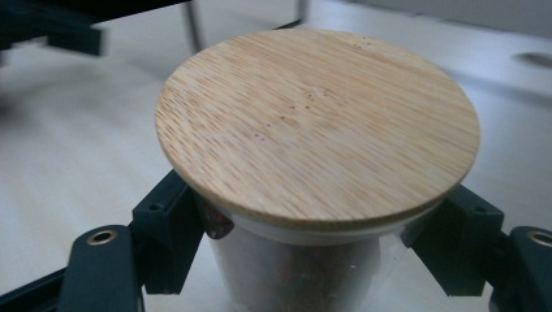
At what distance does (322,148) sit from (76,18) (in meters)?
0.396

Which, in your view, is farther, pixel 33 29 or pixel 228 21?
pixel 228 21

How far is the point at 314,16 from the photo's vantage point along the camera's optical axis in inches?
23.00

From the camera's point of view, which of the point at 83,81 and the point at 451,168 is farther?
the point at 83,81

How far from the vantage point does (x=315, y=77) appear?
0.261 feet

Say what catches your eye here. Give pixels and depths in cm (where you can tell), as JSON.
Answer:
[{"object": "round bamboo lid", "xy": [319, 122], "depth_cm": 6.6}, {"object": "clear jar", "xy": [293, 273]}]

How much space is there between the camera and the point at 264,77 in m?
0.079

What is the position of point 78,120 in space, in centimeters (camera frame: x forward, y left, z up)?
(30.4, 21.3, 3.8)

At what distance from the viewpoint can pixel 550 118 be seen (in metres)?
0.311

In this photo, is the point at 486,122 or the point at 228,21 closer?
the point at 486,122

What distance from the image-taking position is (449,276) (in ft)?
0.238

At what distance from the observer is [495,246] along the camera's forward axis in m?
0.068

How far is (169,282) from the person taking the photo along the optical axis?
72 mm

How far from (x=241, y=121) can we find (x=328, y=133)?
0.80 inches

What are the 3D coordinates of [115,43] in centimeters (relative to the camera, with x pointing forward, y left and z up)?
(46.8, 26.7, 18.7)

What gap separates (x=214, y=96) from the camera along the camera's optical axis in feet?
0.239

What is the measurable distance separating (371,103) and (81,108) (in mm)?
353

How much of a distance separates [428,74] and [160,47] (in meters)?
0.468
